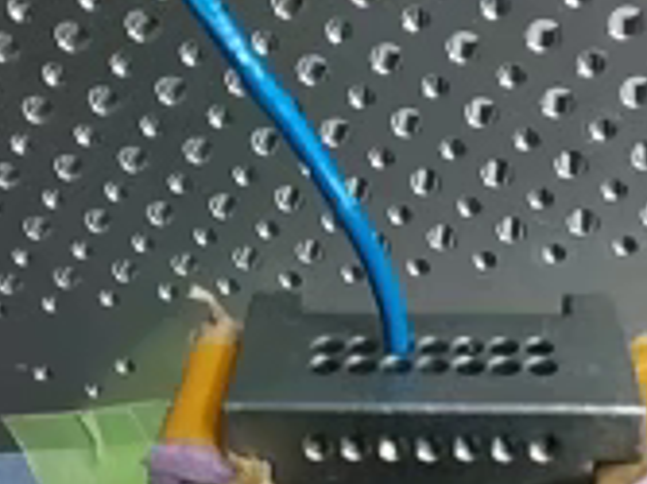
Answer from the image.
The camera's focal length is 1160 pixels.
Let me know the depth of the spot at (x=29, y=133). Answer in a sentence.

The estimated depth of the spot at (x=29, y=133) from the camera is 331 millimeters.

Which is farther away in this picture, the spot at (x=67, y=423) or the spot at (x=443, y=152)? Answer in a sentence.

Between the spot at (x=67, y=423) and the spot at (x=443, y=152), the more distant from the lens is the spot at (x=67, y=423).

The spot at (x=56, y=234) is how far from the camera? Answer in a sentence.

The distance between the lens and the spot at (x=56, y=234) is 355 millimeters.

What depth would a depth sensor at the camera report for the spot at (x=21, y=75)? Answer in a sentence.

The spot at (x=21, y=75) sits 318 millimeters from the camera.

